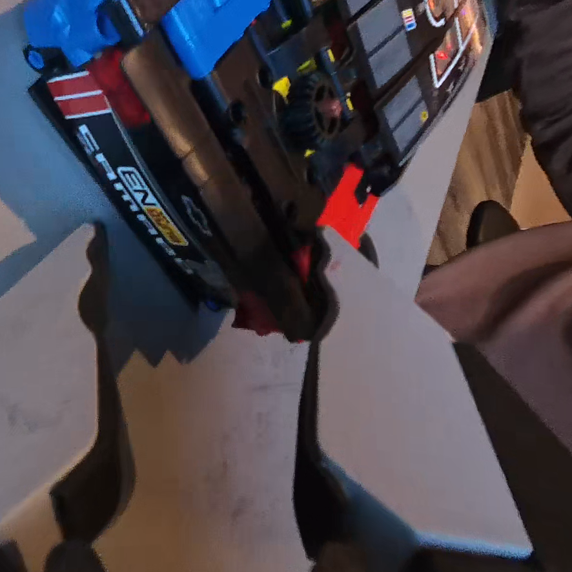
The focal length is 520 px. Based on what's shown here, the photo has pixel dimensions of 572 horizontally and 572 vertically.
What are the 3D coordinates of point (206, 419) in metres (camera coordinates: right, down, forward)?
(-0.031, 0.049, 0.190)

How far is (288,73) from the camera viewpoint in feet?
0.481

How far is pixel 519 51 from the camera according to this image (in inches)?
20.33

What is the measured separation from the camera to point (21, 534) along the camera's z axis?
0.197ft

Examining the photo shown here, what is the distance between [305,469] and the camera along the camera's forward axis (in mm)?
76

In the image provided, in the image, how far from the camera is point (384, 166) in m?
0.184

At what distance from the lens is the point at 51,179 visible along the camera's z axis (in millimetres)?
135

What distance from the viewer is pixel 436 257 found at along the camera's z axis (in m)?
2.347

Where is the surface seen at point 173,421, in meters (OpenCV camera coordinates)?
(-0.040, 0.047, 0.176)

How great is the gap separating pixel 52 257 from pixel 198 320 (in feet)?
0.270

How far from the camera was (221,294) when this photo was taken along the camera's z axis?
0.164 m

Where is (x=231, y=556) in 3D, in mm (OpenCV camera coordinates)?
(-23, 105, 204)

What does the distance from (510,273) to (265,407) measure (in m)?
0.295

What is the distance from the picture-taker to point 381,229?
31.6cm
